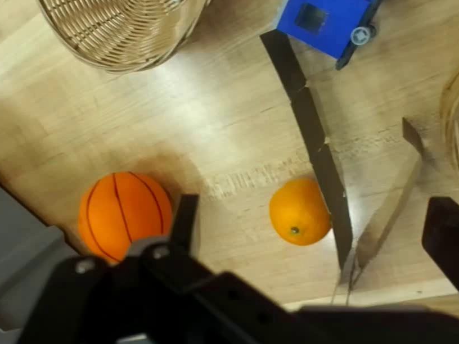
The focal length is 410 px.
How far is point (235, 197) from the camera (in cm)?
40.7
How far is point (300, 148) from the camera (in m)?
0.364
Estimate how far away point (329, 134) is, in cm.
35.1
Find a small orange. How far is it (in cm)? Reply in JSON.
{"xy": [298, 209], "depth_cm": 32.9}
